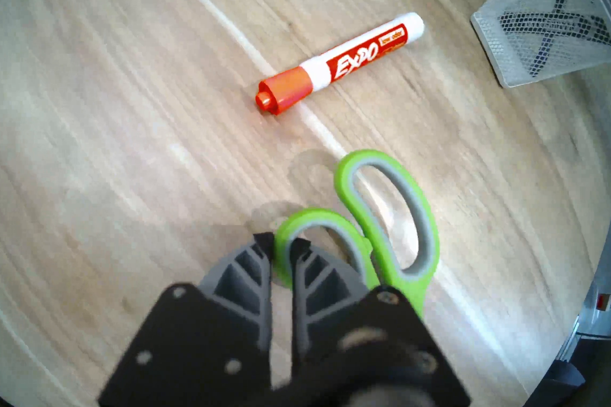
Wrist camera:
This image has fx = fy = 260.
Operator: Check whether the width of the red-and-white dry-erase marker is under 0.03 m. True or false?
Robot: true
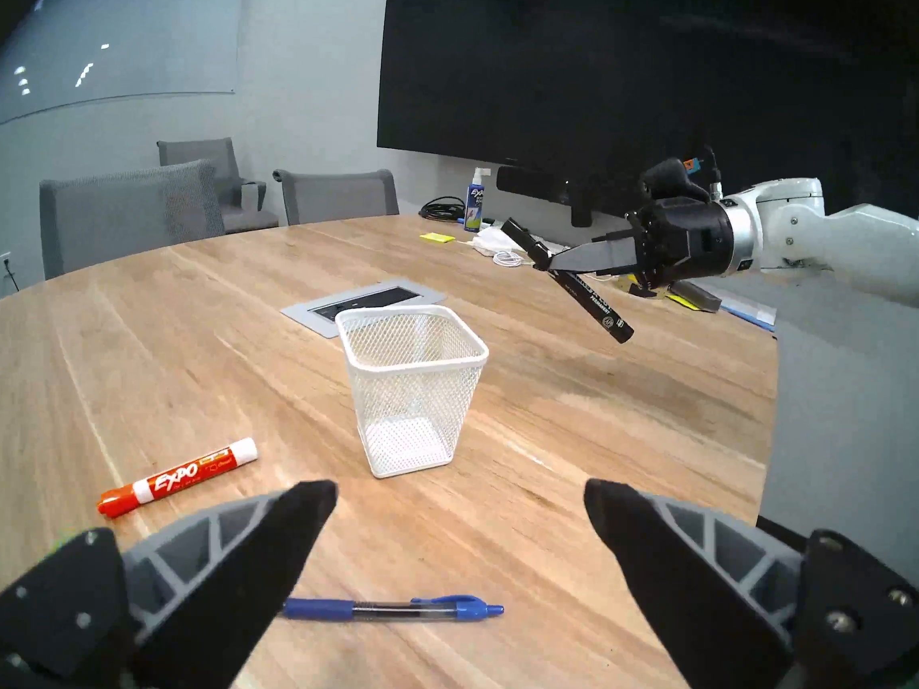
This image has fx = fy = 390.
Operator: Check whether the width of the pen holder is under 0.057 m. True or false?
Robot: false
